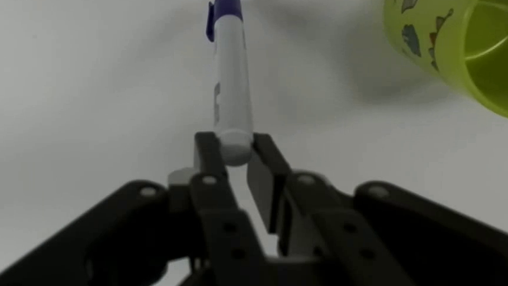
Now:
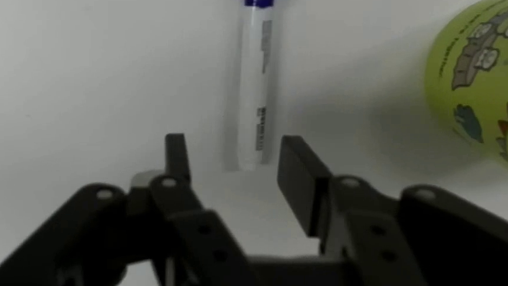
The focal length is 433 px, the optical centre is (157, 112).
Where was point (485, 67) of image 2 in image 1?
out of view
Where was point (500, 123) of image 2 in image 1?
[430, 35]
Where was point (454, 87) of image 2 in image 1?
[403, 10]
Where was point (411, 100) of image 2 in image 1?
[371, 25]
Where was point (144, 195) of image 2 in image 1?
on the gripper
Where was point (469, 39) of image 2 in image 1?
out of view
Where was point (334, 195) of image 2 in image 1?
on the gripper
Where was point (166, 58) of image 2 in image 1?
out of view
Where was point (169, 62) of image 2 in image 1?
out of view
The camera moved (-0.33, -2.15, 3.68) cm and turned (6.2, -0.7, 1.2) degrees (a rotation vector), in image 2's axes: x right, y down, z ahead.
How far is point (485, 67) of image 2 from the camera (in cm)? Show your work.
Match in image 1: out of view, so can't triangulate
Depth ≈ 18.6 cm
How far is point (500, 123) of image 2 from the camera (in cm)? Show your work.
Match in image 1: (430, 35)
Lens distortion: small
Corrected for the turn = (430, 35) rotated by (-6.2, 0.7, -1.2) degrees = (432, 77)
Disparity in x = 432 - 500 = -68 px
Pixels from centre = 432 - 157 = 275 px
Depth = (focal length × move right - pixels from centre × move ahead) / disparity = (433 × (-0.33) - 275 × 3.68) / (-68) = (-142.89 - 1012) / (-68) = -1154.89 / (-68) = 17.0 cm
